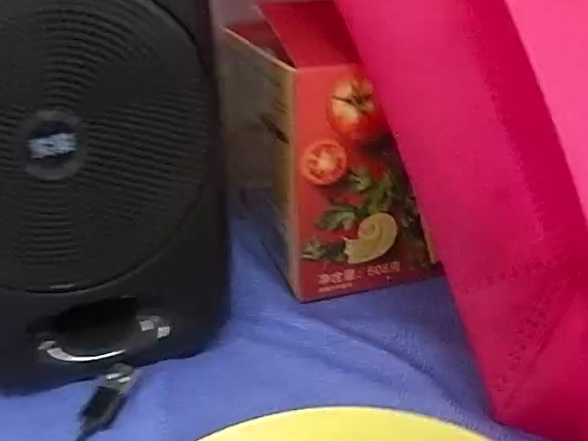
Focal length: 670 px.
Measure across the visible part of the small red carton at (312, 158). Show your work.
True size: about 14.2 cm
Endpoints: (259, 4), (359, 291)
Size in the image = sqrt((359 - 259)^2 + (291 - 4)^2) = 304 px
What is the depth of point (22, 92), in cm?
20.0
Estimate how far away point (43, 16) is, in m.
0.189
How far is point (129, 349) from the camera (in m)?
0.273
